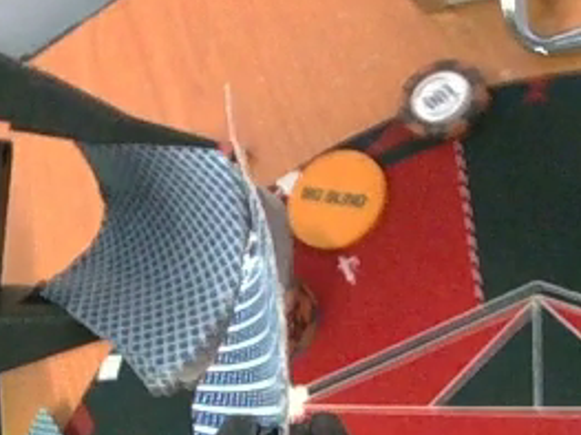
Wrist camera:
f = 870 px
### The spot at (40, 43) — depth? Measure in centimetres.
65.5

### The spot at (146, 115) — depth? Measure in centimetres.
49.5

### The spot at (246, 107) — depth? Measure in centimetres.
45.8

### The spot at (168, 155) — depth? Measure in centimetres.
23.0

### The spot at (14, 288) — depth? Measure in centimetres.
28.7

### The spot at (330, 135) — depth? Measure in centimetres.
42.1

